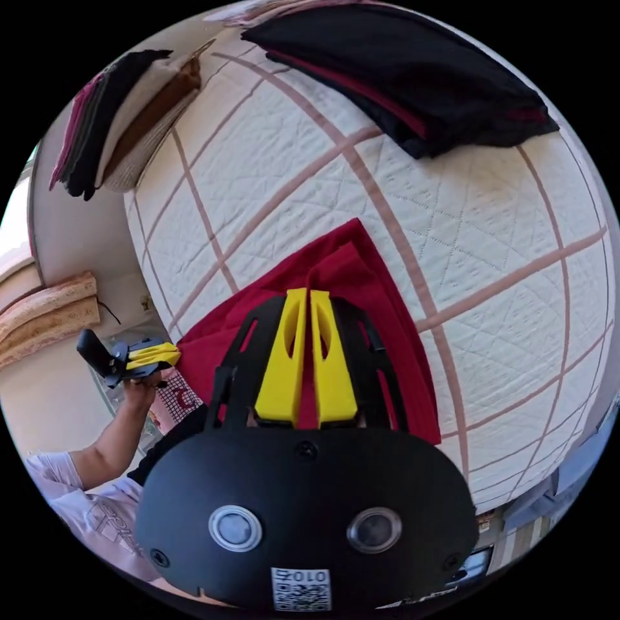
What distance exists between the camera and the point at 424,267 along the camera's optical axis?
0.469 ft

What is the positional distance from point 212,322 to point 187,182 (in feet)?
0.81

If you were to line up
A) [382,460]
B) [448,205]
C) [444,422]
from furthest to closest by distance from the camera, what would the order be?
[444,422] > [448,205] > [382,460]

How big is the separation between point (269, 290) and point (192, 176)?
0.816ft

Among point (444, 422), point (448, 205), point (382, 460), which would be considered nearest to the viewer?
point (382, 460)

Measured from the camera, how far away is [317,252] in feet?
0.56

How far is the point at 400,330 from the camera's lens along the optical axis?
0.16m

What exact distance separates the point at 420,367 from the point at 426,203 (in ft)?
0.54

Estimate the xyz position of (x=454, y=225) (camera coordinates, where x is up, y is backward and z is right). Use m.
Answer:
(0.083, -0.119, 0.132)

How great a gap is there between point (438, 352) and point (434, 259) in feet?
0.32

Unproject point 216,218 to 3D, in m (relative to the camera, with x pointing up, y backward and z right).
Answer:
(0.138, -0.212, -0.131)

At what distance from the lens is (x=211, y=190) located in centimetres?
20.2

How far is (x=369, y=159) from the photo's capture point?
12.6 centimetres

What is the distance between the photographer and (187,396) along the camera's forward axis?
0.90m

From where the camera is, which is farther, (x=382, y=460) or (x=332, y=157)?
(x=332, y=157)

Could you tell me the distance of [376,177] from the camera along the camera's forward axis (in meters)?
0.13

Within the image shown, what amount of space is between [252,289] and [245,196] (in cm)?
11.9

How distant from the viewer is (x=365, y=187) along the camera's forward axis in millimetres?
138

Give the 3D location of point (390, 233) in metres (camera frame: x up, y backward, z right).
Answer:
(0.076, -0.145, 0.075)

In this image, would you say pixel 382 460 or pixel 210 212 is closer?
pixel 382 460

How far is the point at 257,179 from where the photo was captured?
0.17 m

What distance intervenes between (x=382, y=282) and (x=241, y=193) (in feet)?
0.65

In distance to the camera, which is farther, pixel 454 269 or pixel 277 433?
pixel 454 269
